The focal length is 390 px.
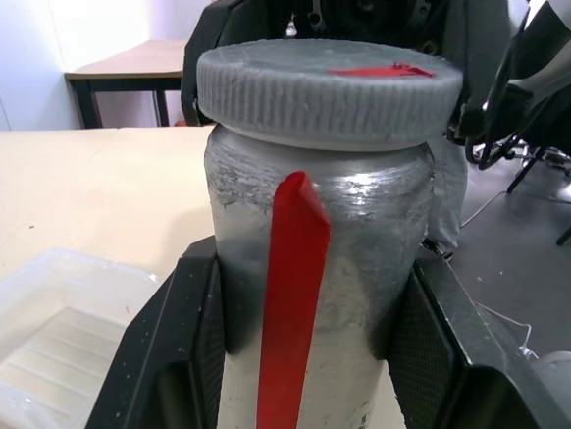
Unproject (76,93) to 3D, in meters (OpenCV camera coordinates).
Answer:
(-0.542, -0.313, 0.984)

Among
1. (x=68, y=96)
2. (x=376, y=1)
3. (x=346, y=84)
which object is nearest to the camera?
(x=346, y=84)

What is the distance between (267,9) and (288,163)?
0.080 m

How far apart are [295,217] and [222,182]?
1.6cm

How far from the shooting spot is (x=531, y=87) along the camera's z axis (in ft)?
1.034

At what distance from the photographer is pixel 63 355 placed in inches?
9.14

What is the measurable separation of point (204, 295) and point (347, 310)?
0.026 m

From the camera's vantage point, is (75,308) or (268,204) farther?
(75,308)

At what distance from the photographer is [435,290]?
70 millimetres

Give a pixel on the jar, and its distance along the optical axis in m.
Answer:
(354, 231), 0.064 m

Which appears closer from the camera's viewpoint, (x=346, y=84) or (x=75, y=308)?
(x=346, y=84)

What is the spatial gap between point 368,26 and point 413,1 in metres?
0.015

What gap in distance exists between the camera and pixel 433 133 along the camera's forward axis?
64mm

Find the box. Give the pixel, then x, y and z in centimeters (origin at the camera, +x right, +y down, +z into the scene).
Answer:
[49, 348], at (-15.0, 8.5, 23.7)

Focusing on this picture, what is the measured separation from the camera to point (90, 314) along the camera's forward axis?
0.262 m

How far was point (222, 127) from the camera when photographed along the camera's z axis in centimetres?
7.1

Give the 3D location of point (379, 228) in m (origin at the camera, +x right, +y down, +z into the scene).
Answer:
(0.016, 0.002, 0.065)

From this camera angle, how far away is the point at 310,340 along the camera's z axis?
0.072m

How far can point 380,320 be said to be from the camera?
2.96 inches
